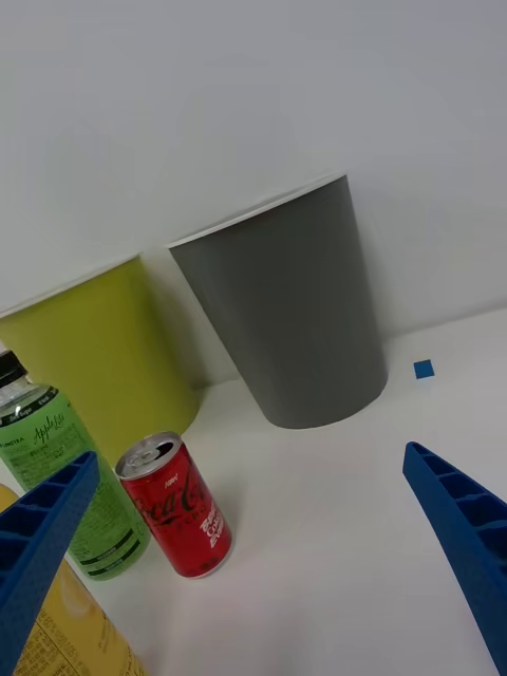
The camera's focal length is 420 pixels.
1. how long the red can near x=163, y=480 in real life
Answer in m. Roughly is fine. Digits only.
0.11
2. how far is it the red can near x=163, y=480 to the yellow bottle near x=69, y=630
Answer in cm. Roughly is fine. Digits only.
9
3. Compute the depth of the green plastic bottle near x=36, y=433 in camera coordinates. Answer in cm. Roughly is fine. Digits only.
31
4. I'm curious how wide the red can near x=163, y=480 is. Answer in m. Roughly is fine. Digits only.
0.05
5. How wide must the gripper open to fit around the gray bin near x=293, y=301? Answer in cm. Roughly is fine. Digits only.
16
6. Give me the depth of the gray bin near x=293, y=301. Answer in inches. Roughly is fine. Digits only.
15
